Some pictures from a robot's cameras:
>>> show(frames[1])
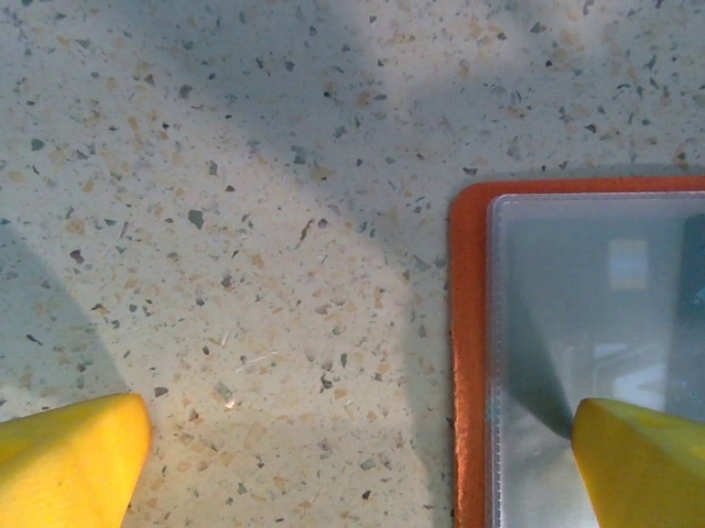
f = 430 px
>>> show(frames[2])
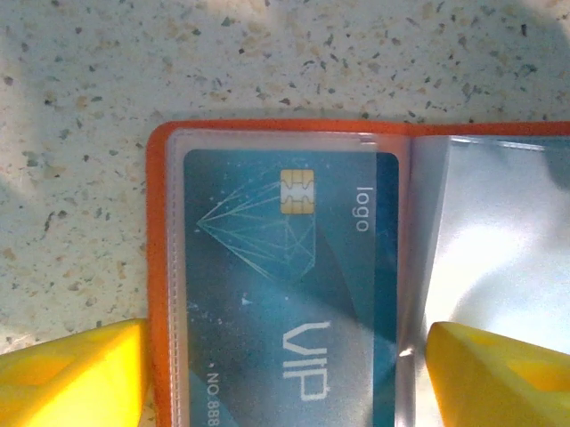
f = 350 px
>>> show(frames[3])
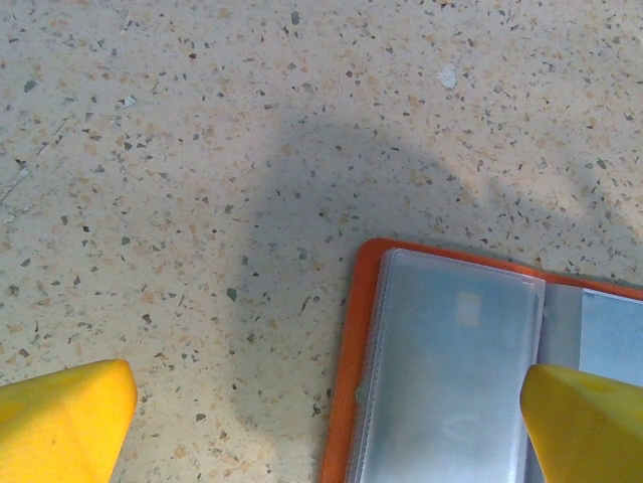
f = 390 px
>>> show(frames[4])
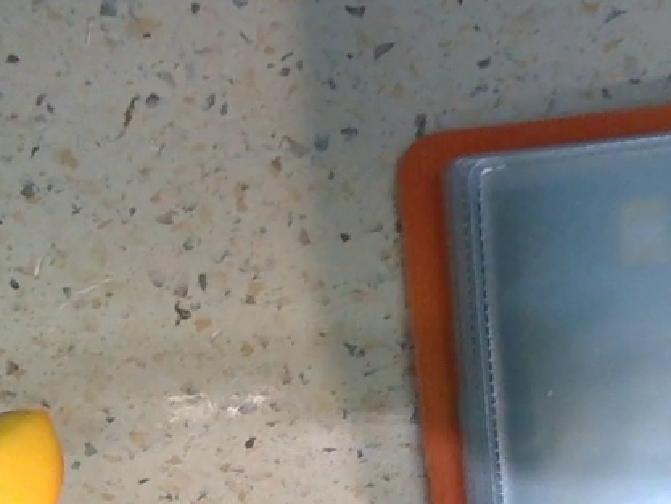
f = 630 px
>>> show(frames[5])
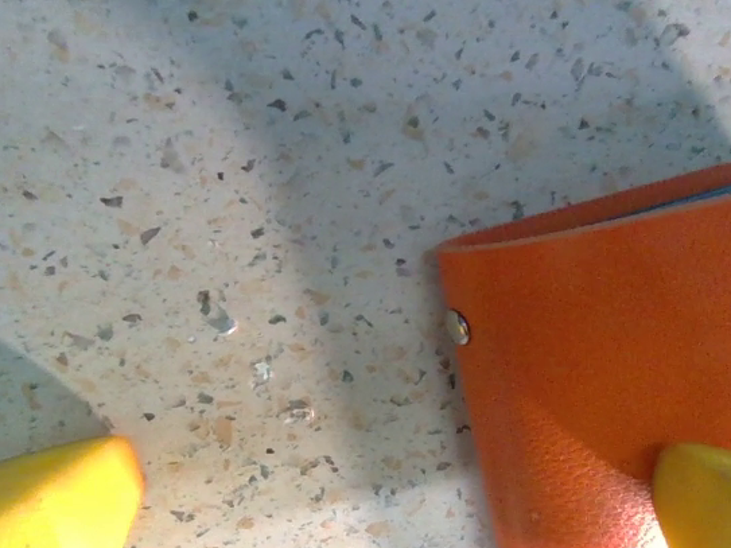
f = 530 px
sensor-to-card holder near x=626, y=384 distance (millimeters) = 85
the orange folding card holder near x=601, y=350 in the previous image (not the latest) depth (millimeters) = 107
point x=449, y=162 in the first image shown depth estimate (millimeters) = 99
